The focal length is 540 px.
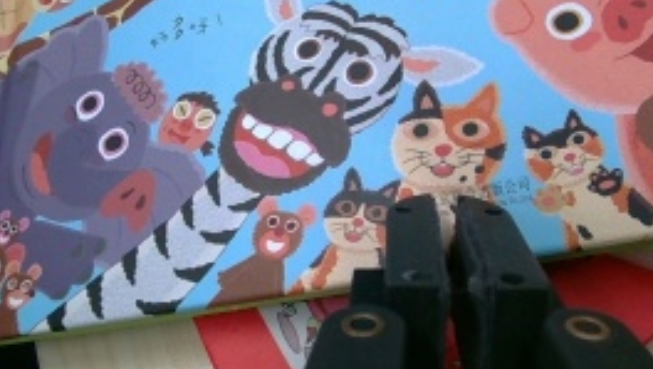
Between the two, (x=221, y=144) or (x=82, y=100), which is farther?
(x=82, y=100)

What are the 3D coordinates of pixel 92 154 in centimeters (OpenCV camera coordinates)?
(-5.4, -0.7, 13.3)

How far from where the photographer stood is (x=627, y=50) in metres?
0.098

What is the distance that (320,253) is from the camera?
102 millimetres

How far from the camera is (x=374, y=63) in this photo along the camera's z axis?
0.117 meters

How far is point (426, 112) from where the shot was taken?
10.6 cm

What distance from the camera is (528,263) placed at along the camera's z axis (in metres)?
0.067

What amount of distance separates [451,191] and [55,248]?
87mm

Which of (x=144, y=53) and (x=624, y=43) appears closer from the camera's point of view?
(x=624, y=43)

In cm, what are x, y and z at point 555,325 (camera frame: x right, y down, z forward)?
(2.7, 1.7, 6.1)

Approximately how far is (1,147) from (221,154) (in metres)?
0.065

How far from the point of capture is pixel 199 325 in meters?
0.133

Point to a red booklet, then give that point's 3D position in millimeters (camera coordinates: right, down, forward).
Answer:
[622, 303], at (59, 24, 101)

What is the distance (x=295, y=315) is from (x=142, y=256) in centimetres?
3.4

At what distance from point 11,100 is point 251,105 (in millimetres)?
74

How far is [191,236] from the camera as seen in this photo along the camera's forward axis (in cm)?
11.3

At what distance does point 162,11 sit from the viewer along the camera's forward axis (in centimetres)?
15.1

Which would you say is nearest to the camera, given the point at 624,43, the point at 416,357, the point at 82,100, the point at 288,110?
the point at 416,357
